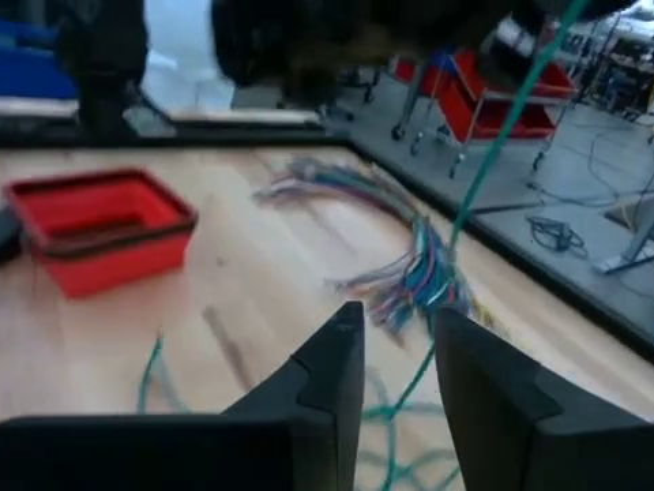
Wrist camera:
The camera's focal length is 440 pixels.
**Roughly how much farther back than the point at 393,457 is the point at 74,132?**
28.0 centimetres.

**Depth-wise, the point at 266,162 or the point at 345,122: which comes first?**
The point at 266,162.

**Which is at less depth: the point at 620,71 or the point at 598,212?**
The point at 598,212.

**If I'm looking through this camera, how far away is the point at 399,244?**
50.5 centimetres.

**what is distance between the point at 598,212 and the point at 266,162**
319.8 centimetres.

